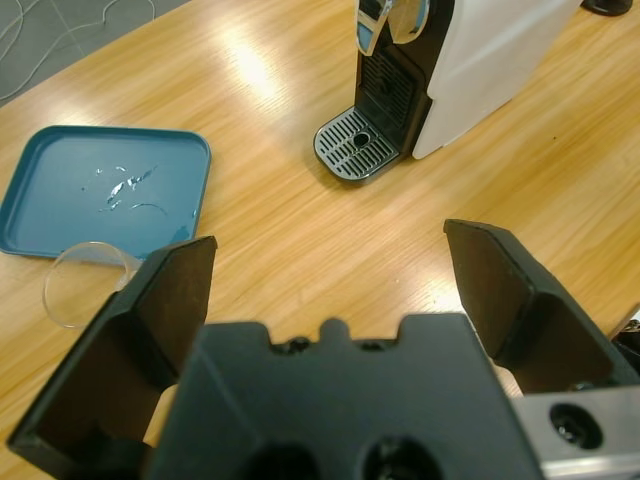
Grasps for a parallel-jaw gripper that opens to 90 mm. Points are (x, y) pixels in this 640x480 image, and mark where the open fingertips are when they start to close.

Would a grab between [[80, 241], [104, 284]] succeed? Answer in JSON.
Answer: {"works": true}

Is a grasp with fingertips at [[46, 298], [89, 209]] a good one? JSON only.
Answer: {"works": false, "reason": "misses"}

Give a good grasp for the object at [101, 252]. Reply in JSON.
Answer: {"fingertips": [[67, 281], [148, 256]]}

